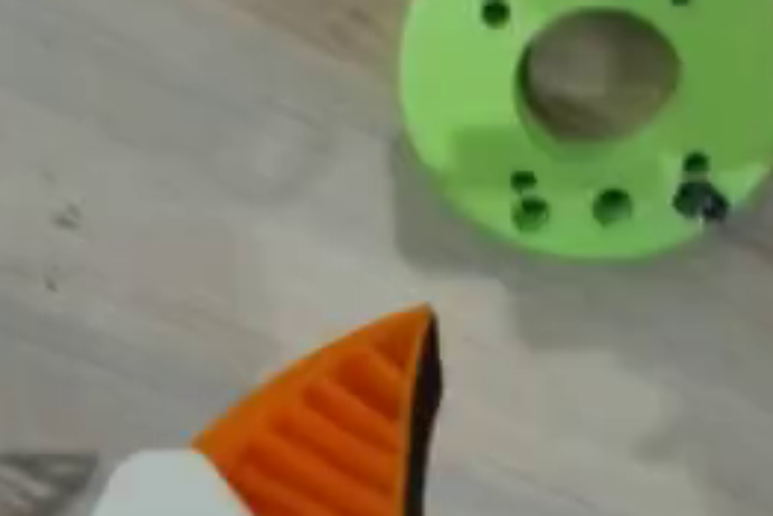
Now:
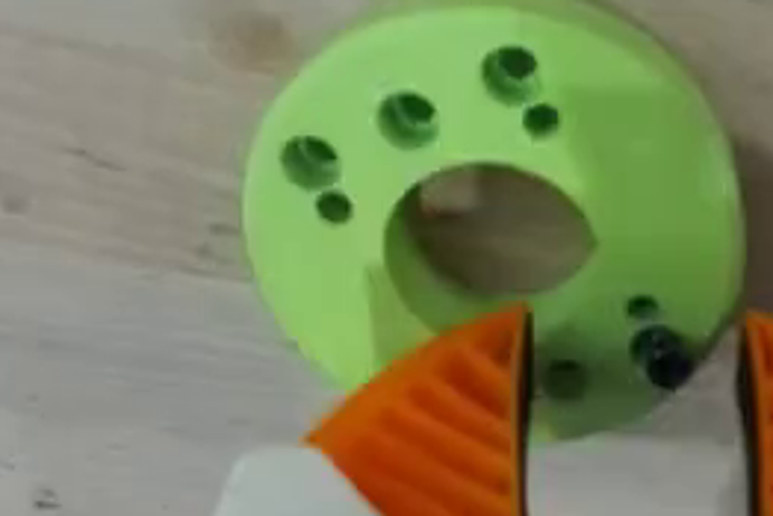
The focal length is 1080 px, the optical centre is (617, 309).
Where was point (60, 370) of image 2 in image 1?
[149, 98]
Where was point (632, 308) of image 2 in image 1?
[689, 162]
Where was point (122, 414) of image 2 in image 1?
[188, 155]
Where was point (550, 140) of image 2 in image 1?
[683, 8]
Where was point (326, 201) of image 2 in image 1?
[491, 6]
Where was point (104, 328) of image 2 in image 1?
[210, 71]
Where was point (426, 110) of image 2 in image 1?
out of view
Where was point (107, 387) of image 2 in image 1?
[185, 127]
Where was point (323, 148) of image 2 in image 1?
out of view
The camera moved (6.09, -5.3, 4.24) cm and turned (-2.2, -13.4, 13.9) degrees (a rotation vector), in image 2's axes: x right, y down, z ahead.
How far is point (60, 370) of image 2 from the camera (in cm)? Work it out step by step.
Match in image 1: (149, 98)
Lens distortion: small
With the camera's turn undone = (149, 98) rotated by (2.2, 13.4, -13.9) degrees = (384, 154)
Parallax in x = 384 − 60 = 324 px
Pixels from centre = 384 − 617 = -233 px
Depth = (focal length × move right − pixels from centre × move ahead) ÷ parallax = (1080 × 6.09 − (-233) × 4.24) ÷ 324 = (6577.2 − (-987.92)) ÷ 324 = 7565.12 ÷ 324 = 23.3 cm
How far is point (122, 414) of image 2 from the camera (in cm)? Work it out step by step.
Match in image 1: (188, 155)
Lens distortion: small
With the camera's turn undone = (188, 155) rotated by (2.2, 13.4, -13.9) degrees = (430, 196)
Parallax in x = 430 − 122 = 308 px
Pixels from centre = 430 − 617 = -187 px
Depth = (focal length × move right − pixels from centre × move ahead) ÷ parallax = (1080 × 6.09 − (-187) × 4.24) ÷ 308 = (6577.2 − (-792.88)) ÷ 308 = 7370.08 ÷ 308 = 23.9 cm
